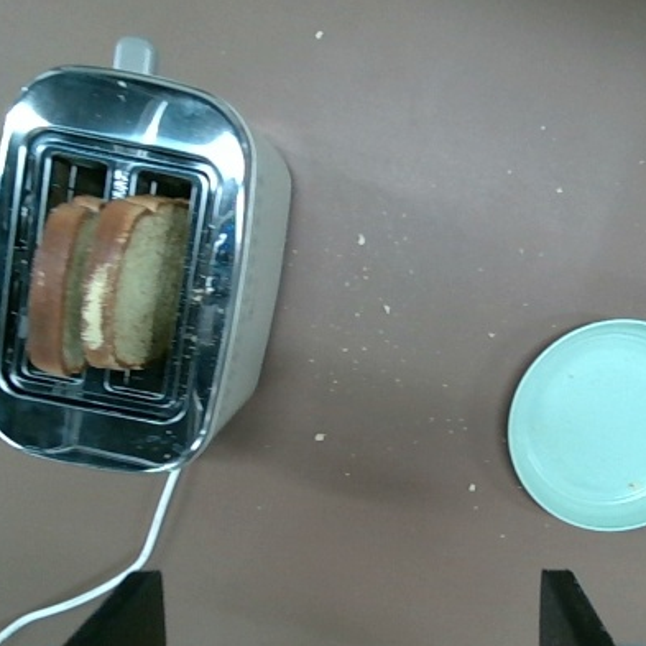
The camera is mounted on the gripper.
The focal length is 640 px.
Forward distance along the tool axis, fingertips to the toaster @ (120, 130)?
8.9 in
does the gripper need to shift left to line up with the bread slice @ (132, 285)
Yes
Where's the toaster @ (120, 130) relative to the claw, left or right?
Left
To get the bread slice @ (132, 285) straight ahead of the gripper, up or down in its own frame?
Up
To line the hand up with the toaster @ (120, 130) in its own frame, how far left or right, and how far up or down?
Left by 6.0 in, up by 6.6 in
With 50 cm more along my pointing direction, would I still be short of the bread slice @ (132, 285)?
No
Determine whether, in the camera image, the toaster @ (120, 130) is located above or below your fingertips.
Above
